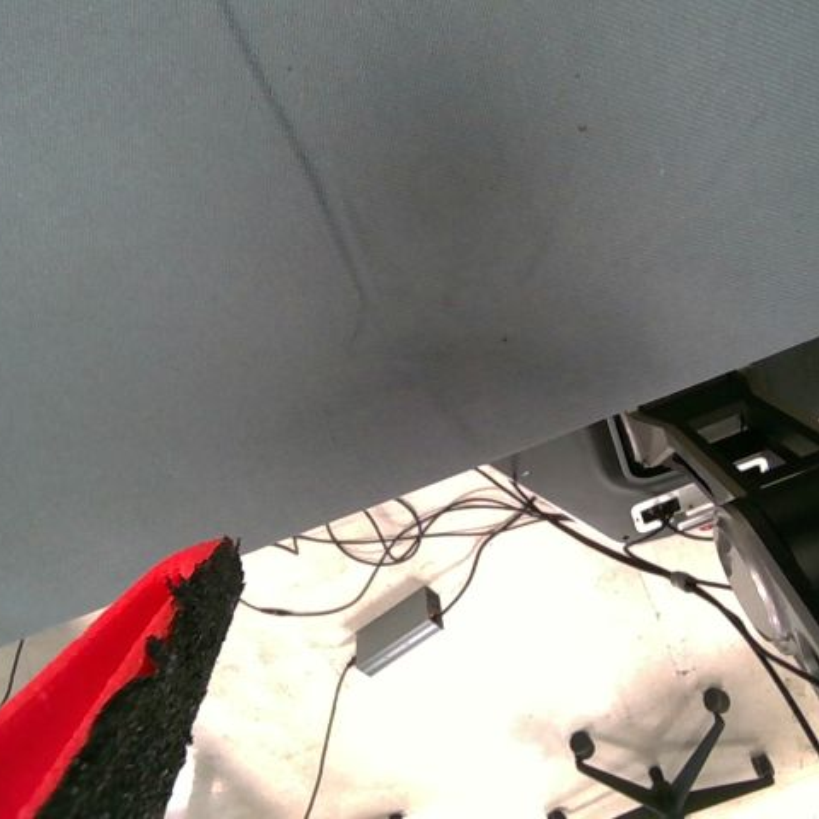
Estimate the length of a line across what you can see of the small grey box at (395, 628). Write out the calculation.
Physical span ≈ 9.7 cm
Opposite edges: (385, 612), (409, 649)
Span in the image = √((409 − 385)² + (649 − 612)²) = 44 px
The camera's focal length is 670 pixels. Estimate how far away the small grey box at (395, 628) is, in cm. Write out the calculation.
Distance from the camera = focal length × physical span ÷ span in the image = 670 × 9.7 ÷ 44 = 147.7 cm
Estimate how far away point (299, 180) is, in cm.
17.0
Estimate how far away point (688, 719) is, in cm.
185.4
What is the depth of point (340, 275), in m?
0.184
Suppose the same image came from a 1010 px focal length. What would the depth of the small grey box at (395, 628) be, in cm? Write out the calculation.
Distance from the camera = focal length × physical span ÷ span in the image = 1010 × 9.7 ÷ 44 = 222.7 cm
